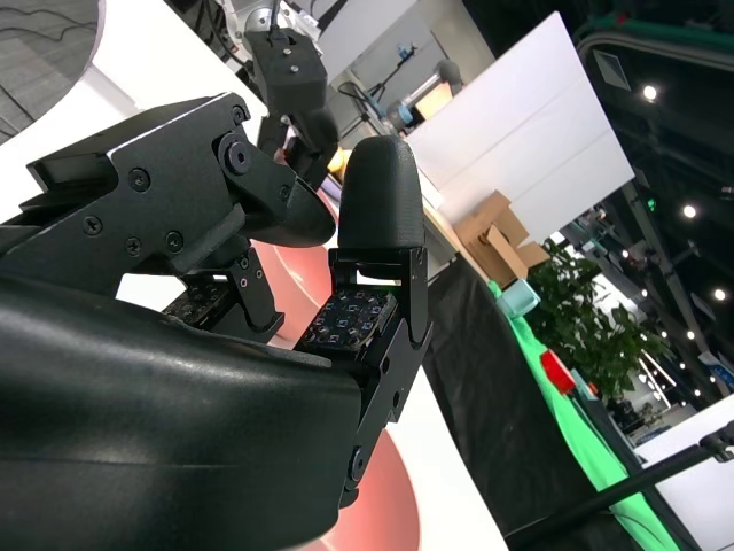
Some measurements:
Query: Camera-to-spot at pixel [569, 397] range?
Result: 1.03 m
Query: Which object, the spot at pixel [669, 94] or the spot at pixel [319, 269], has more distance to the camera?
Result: the spot at pixel [669, 94]
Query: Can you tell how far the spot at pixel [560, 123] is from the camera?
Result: 2.25 m
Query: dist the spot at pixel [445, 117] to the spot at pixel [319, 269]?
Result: 1.93 m
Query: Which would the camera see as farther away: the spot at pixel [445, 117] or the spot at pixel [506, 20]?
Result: the spot at pixel [506, 20]
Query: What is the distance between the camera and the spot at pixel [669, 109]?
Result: 3.41 m
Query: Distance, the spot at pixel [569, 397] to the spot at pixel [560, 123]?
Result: 1.68 m
